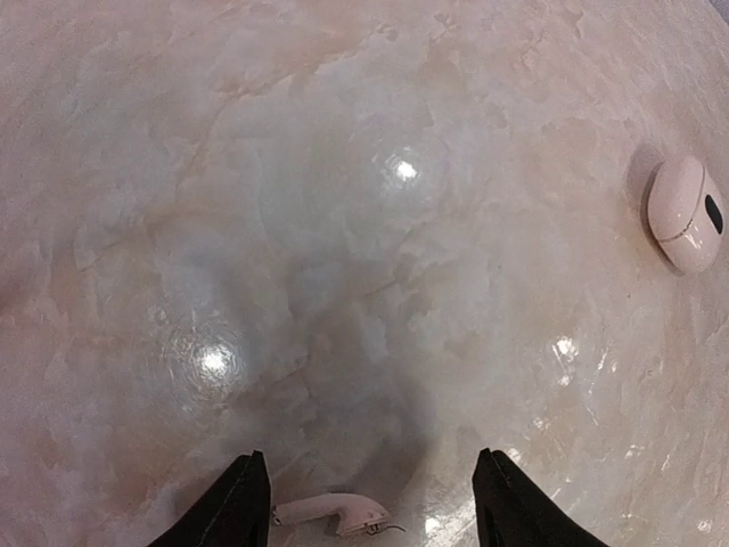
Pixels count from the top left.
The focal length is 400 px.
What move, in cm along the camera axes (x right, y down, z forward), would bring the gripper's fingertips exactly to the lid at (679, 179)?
[13.2, -9.1, 3.8]

